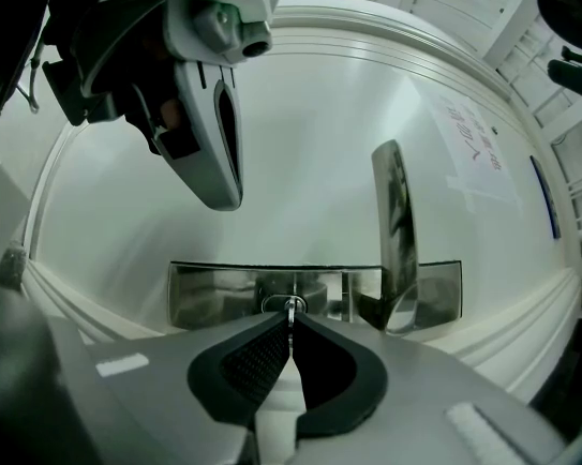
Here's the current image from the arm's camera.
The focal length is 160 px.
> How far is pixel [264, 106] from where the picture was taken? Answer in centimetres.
20 centimetres
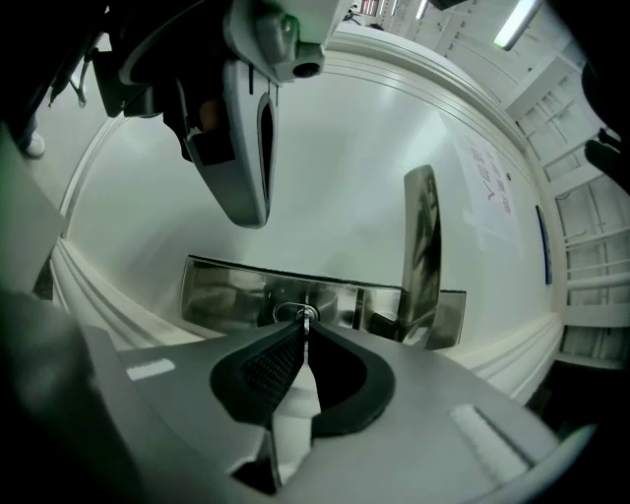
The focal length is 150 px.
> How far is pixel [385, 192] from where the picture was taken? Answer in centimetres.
16 centimetres
